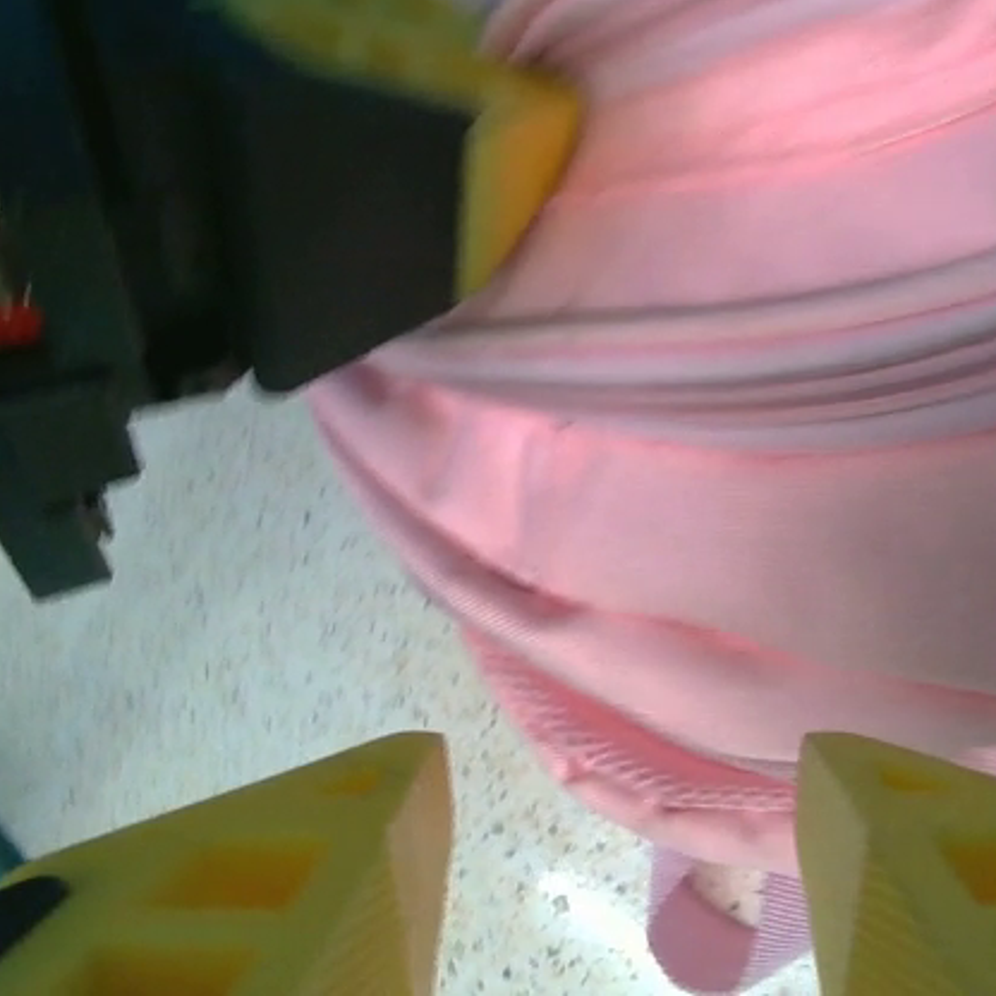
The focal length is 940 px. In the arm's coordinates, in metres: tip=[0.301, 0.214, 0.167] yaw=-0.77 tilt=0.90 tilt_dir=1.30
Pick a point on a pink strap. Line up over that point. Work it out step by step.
Pink strap: at (709, 954)
Where the gripper would land: (962, 742)
Gap right in the picture: about -0.068 m
Gap up in the picture: about -0.052 m
Picture right, in the arm's axes = (cos(yaw), sin(yaw)) = (cos(-0.77), sin(-0.77)) = (0.718, -0.696)
Picture up, in the arm's axes = (-sin(yaw), cos(yaw)) = (0.696, 0.718)
Move = gap right * picture right + gap up * picture up = -0.068 * (0.718, -0.696) + (-0.052) * (0.696, 0.718) = (-0.085, 0.010) m
New position = tip + move = (0.301, 0.214) + (-0.085, 0.010) = (0.216, 0.224) m
Length of the move = sqrt((-0.085)^2 + 0.010^2) = 0.086 m
Lined up before moving (within 0.02 m)? 0.086 >= 0.02, so no
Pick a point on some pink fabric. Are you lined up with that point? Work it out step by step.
Pink fabric: at (906, 396)
Where the gripper would land: (962, 742)
Gap right in the picture: about 0.021 m (measured in the arm's xy plane; from this camera angle, the point appears left of the landing spot)
Gap up in the picture: about 0.048 m
Picture right, in the arm's axes = (cos(yaw), sin(yaw)) = (cos(-0.77), sin(-0.77)) = (0.718, -0.696)
Picture up, in the arm's axes = (-sin(yaw), cos(yaw)) = (0.696, 0.718)
Move = gap right * picture right + gap up * picture up = 0.021 * (0.718, -0.696) + 0.048 * (0.696, 0.718) = (0.048, 0.020) m
New position = tip + move = (0.301, 0.214) + (0.048, 0.020) = (0.349, 0.234) m
Length of the move = sqrt(0.048^2 + 0.020^2) = 0.052 m
Lined up (within 0.02 m)? 0.052 >= 0.02, so no
